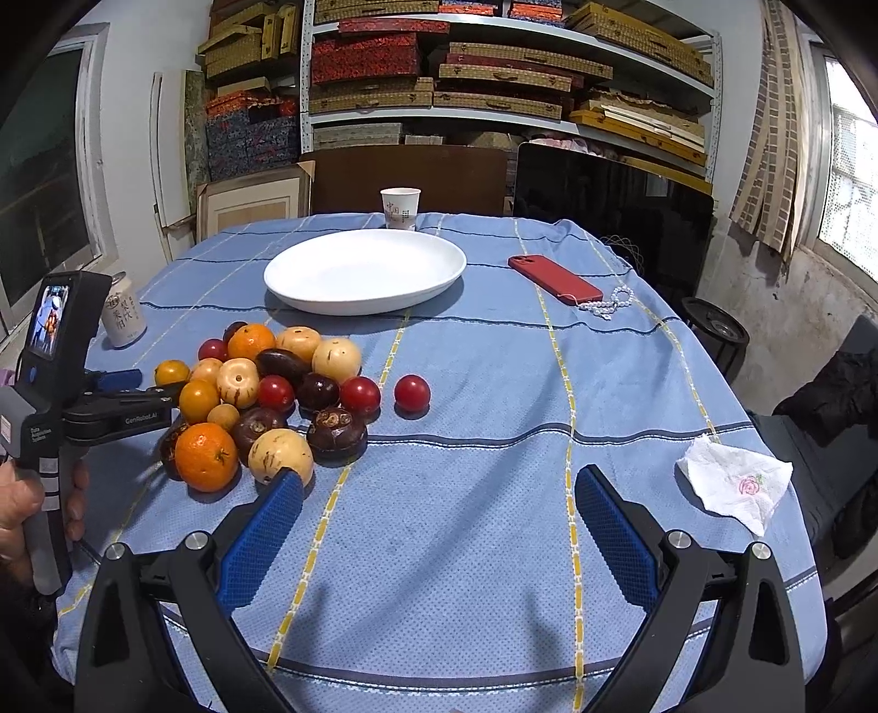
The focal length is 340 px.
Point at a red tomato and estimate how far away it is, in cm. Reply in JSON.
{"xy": [361, 394], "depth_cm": 23.5}
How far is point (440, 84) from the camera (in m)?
1.007
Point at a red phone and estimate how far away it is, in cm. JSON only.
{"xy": [565, 286], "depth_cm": 42.7}
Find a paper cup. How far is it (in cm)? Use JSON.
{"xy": [400, 201], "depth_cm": 53.8}
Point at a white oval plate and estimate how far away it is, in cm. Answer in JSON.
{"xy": [373, 271], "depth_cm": 43.8}
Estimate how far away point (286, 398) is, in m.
0.233
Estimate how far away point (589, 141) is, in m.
1.139
